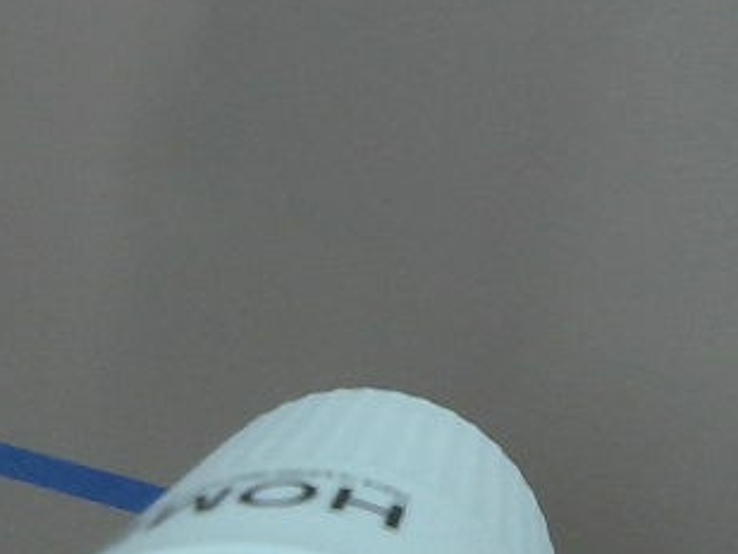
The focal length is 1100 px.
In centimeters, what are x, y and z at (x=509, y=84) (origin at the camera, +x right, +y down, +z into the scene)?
(4.3, -5.9, 33.2)

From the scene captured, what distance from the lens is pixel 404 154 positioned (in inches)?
13.29

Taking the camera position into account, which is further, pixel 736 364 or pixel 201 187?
pixel 201 187

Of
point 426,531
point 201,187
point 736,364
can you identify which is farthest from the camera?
point 201,187

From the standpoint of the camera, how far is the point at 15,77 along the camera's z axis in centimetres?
35.9

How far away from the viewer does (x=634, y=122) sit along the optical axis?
325 mm

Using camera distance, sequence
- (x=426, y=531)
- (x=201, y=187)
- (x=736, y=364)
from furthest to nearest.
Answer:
1. (x=201, y=187)
2. (x=736, y=364)
3. (x=426, y=531)

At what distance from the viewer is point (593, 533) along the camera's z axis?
0.330 metres

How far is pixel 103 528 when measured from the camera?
0.356m

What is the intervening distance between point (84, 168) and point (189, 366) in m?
0.071

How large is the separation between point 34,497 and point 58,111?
4.74 inches

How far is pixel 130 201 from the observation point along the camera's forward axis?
353 millimetres

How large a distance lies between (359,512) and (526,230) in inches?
8.31

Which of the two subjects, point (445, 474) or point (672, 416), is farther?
point (672, 416)

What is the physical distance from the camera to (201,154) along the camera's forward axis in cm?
34.9

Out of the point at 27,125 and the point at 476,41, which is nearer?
the point at 476,41

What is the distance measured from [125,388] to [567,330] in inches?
5.40

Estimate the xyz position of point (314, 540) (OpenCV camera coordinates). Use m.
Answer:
(-0.006, 0.028, 0.122)

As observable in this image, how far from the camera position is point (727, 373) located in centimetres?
32.2

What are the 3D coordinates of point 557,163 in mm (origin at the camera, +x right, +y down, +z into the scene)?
(57, -34, 330)

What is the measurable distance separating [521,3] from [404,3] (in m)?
0.036

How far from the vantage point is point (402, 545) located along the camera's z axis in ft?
0.413
